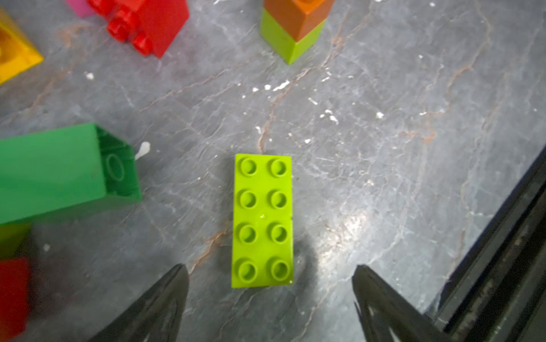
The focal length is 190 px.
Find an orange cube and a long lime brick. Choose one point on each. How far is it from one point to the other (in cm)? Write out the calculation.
Orange cube: pixel (298, 11), depth: about 10.6 cm
Long lime brick: pixel (262, 220), depth: about 10.1 cm
Offset across the image: about 10.9 cm
Depth offset = 10.6 - 10.1 = 0.5 cm
Total distance = sqrt(offset across the image^2 + depth offset^2) = sqrt(10.9^2 + 0.5^2) = 10.9 cm
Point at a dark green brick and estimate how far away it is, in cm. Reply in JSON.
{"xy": [59, 171], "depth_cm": 7.8}
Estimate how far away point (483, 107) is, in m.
0.166
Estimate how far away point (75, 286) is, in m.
0.098
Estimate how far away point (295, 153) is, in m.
0.131
